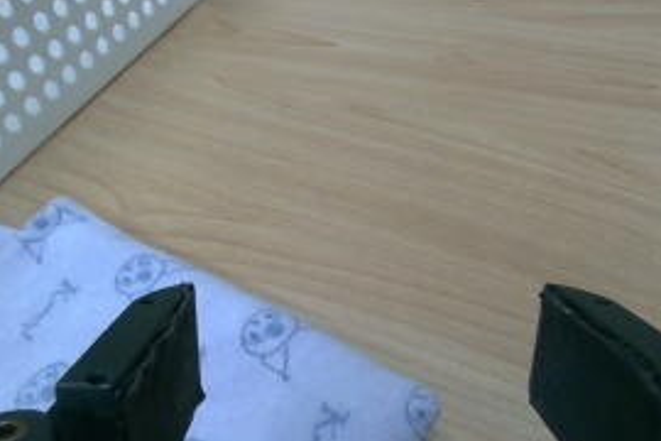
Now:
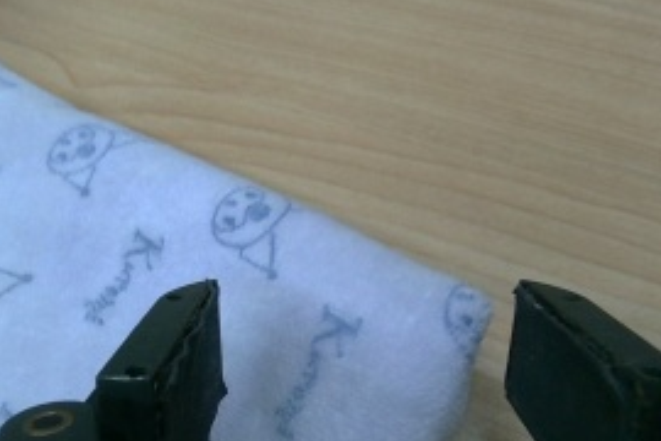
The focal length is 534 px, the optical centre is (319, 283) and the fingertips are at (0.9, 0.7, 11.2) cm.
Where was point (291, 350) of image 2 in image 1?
[300, 433]
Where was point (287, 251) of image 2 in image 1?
[296, 360]
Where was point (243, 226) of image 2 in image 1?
[264, 340]
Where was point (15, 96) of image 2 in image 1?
[89, 230]
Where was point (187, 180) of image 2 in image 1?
[222, 303]
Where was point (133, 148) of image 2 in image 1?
[180, 275]
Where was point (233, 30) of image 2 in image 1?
[251, 171]
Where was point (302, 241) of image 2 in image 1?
[307, 352]
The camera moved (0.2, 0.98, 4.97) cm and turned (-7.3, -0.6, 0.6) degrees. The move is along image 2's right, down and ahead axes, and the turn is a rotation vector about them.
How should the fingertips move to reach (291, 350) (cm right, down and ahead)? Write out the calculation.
Match in image 1: (300, 433)
Lens distortion: small
With the camera's turn undone = (300, 433) rotated by (7.3, 0.6, -0.6) degrees = (307, 362)
Disparity in x = 307 - 291 = 16 px
Pixels from centre = 307 - 319 = -12 px
Depth = (focal length · move right - pixels from centre · move ahead) / disparity = (534 · 0.2 - (-12) · 4.97) / 16 = (106.8 - (-59.64)) / 16 = 166.44 / 16 = 10.4 cm
Right of the camera = (x - centre x) · depth / focal length = (291 - 319) · 10.4 / 534 = -0.5 cm
Down from the camera = (y - centre y) · depth / focal length = (350 - 283) · 10.4 / 534 = 1.3 cm
Offset = (right, down, depth) - fingertips = (-0.5, 1.3, 10.4) - (0.9, 0.7, 11.2) = (-1.4, 0.6, -0.8) cm
Between the fingers? yes
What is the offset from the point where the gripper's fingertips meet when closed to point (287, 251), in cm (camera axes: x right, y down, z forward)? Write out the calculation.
Match in image 1: (296, 360)
Lens distortion: small
With the camera's turn undone = (296, 360) rotated by (7.3, 0.6, -0.6) degrees = (302, 292)
Disparity in y = 292 - 251 = 41 px
Pixels from centre = 292 - 283 = 9 px
Depth = (focal length · move down - pixels from centre · move ahead) / disparity = (534 · 0.98 - 9 · 4.97) / 41 = (523.32 - 44.73) / 41 = 478.59 / 41 = 11.7 cm
Right of the camera = (x - centre x) · depth / focal length = (287 - 319) · 11.7 / 534 = -0.7 cm
Down from the camera = (y - centre y) · depth / focal length = (251 - 283) · 11.7 / 534 = -0.7 cm
Offset = (right, down, depth) - fingertips = (-0.7, -0.7, 11.7) - (0.9, 0.7, 11.2) = (-1.6, -1.4, 0.5) cm
Between the fingers? maybe
